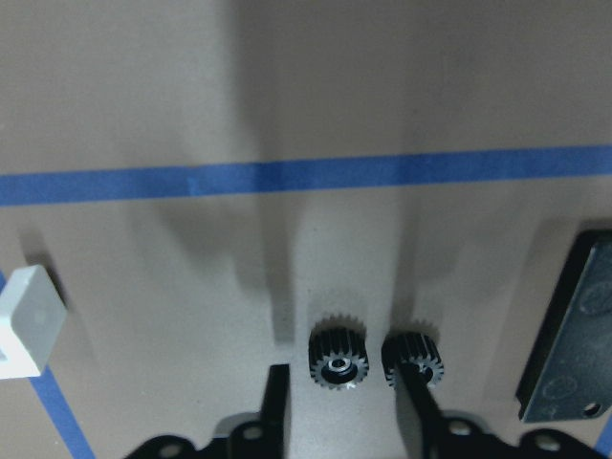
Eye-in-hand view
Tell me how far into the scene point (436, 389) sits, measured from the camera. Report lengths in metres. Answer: The camera is 0.184m from point (436, 389).
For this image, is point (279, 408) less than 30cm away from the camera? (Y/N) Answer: Y
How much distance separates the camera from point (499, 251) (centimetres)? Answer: Roughly 14.8cm.
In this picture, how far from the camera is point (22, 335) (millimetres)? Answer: Its depth is about 126mm.
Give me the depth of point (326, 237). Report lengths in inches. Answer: I'd estimate 5.6in.
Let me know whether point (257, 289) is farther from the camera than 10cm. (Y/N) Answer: Y
